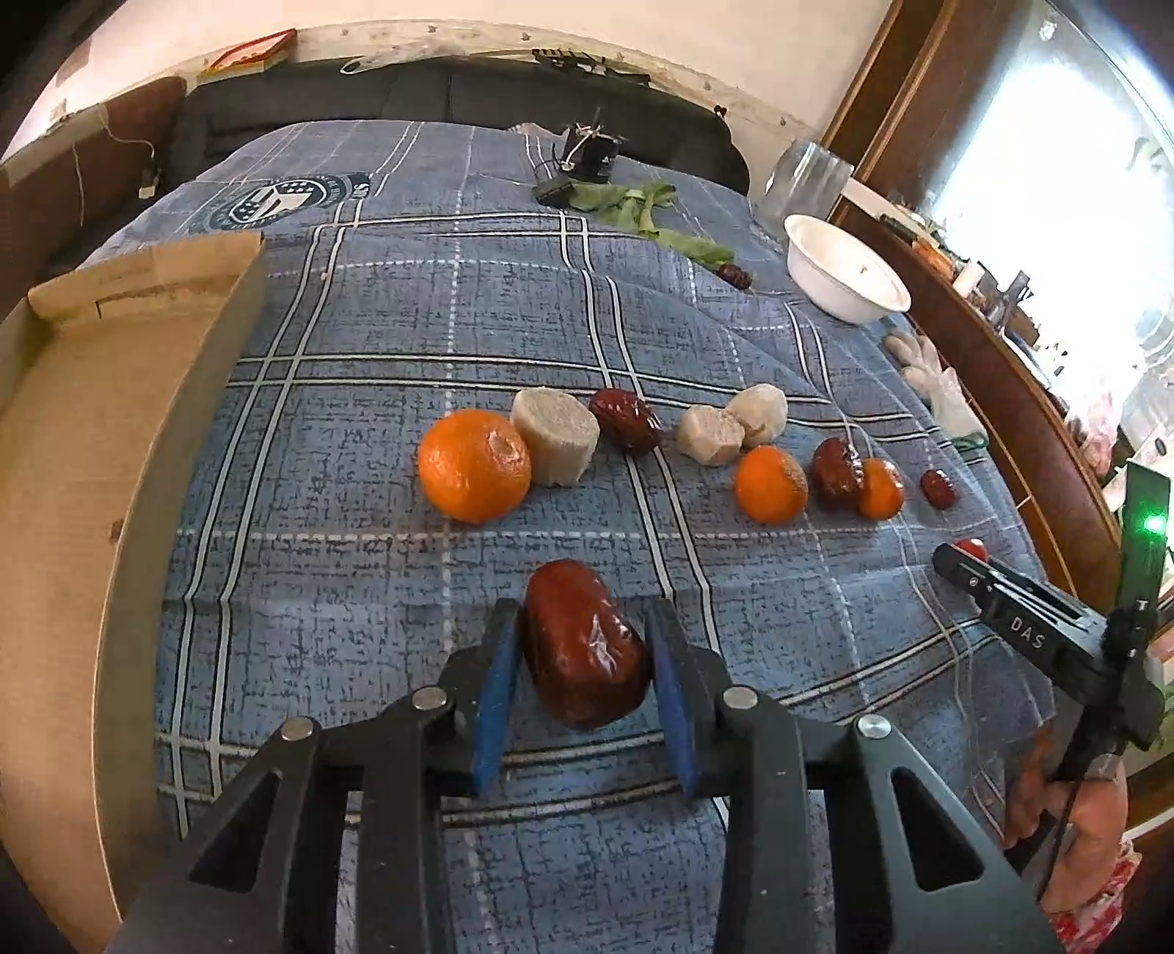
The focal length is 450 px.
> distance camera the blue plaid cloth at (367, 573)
Its depth is about 12.2 cm.
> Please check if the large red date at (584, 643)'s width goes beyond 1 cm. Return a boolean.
True
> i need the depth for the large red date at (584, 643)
The large red date at (584, 643) sits about 10.4 cm away.
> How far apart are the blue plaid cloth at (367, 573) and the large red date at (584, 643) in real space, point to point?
That's roughly 6.8 cm.
